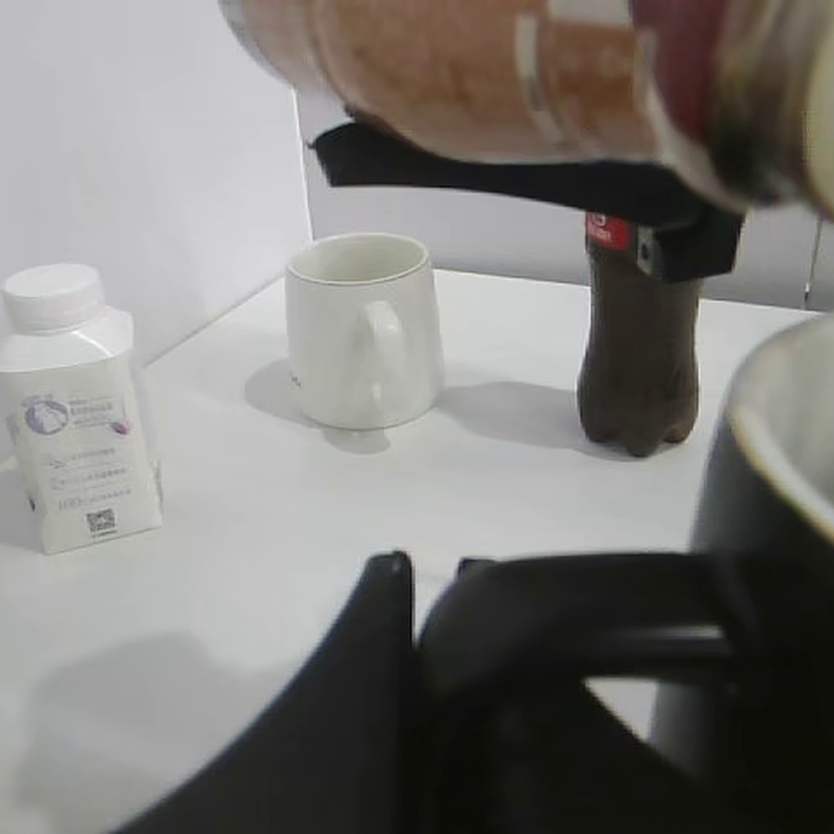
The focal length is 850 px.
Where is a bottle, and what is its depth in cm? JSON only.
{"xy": [66, 369], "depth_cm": 37.0}
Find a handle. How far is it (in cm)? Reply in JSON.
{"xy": [529, 756], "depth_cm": 7.1}
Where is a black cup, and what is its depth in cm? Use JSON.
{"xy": [803, 642], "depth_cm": 7.4}
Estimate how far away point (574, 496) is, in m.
0.425
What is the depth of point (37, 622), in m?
0.364
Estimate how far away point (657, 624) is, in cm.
7.8
